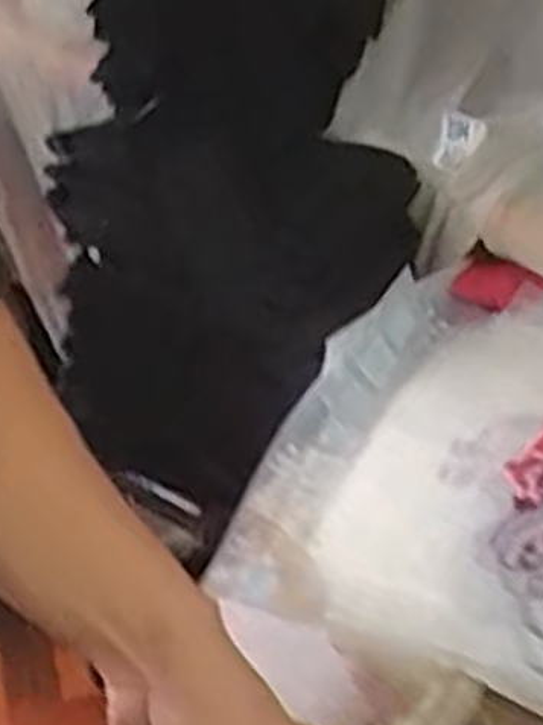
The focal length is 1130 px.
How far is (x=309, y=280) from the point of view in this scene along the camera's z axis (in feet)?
3.512

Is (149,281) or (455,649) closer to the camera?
(455,649)

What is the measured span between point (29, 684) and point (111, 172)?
0.822 meters

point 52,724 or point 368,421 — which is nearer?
point 368,421

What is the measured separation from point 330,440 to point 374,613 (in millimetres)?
178

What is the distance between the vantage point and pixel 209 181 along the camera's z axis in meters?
1.129

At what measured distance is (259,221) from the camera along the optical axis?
1098 millimetres

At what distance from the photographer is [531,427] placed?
0.975 metres

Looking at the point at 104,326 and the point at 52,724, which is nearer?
the point at 104,326

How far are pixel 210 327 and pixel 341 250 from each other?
18.3cm

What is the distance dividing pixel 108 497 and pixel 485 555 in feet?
1.444

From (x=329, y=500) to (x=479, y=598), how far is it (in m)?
0.151

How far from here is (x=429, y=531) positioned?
0.881m

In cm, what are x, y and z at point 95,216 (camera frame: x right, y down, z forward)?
(-15.2, -12.6, 99.0)

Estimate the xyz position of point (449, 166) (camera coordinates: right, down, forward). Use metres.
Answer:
(0.174, -0.191, 1.103)

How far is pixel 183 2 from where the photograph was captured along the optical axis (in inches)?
45.63

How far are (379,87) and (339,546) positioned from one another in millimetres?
495

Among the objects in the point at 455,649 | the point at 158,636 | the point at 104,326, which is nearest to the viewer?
the point at 158,636

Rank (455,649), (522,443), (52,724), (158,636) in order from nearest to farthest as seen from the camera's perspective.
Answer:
1. (158,636)
2. (455,649)
3. (522,443)
4. (52,724)

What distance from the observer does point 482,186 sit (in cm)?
108.4

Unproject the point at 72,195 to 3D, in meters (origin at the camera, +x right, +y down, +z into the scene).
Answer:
(-0.172, -0.145, 0.996)

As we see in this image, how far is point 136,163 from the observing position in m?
0.978

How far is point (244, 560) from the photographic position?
86.0 centimetres
